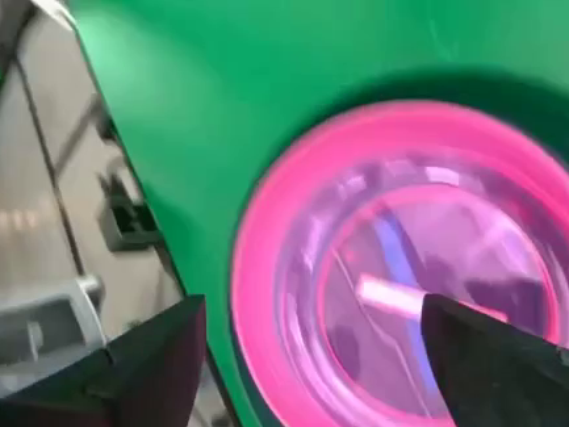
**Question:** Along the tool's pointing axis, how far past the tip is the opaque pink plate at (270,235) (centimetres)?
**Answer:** 15.4 cm

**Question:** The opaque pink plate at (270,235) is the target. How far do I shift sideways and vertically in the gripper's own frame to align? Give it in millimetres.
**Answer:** 12 mm to the left; 38 mm down

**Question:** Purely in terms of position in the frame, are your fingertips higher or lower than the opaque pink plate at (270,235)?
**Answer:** lower

